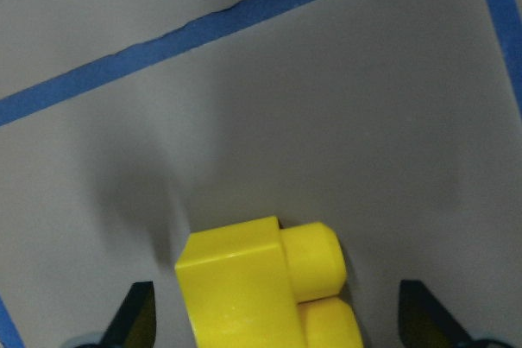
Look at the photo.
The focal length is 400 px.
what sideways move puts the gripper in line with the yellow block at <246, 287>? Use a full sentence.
For the fingers to line up with the yellow block at <246, 287>, the hand should shift 13 millimeters left.

